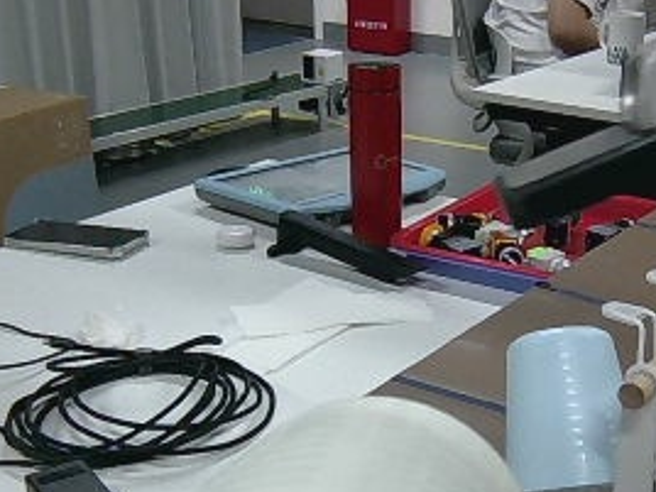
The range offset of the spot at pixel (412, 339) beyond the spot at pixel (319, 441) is 98 cm.
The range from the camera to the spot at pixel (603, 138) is 17 cm.
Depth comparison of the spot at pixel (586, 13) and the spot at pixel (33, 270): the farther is the spot at pixel (586, 13).
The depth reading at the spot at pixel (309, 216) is 142 cm.
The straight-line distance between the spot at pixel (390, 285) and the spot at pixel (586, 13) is 178 cm.
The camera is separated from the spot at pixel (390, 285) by 131 cm.
